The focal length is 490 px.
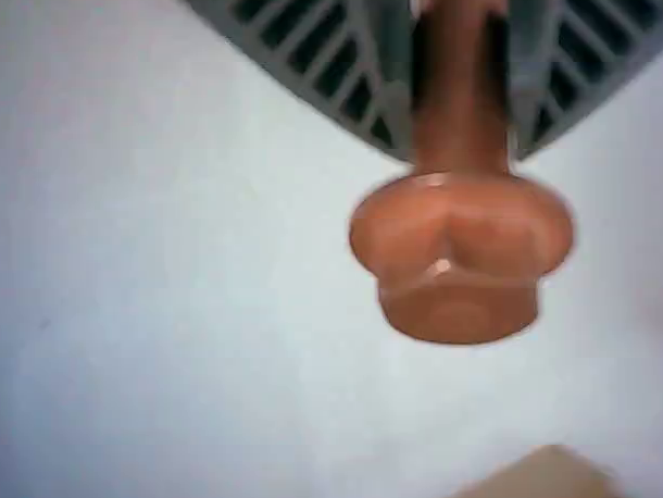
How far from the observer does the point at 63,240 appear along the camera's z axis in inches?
8.32

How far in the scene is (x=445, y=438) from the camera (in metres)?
0.202

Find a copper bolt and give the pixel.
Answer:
(461, 253)

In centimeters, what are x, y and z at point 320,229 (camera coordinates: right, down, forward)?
(-0.5, -0.8, 19.6)

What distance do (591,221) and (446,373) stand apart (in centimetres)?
8.0

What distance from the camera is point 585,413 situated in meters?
0.197

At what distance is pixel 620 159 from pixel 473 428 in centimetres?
11.7

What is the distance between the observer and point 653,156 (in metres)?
0.183

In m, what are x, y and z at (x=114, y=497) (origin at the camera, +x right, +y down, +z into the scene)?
(-0.098, 0.112, 0.222)

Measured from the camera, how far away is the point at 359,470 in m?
0.207

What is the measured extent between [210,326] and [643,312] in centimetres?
16.9

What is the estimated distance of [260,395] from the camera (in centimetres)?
20.6

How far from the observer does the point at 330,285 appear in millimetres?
198

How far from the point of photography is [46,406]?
22.0cm

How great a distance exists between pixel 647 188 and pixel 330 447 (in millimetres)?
157
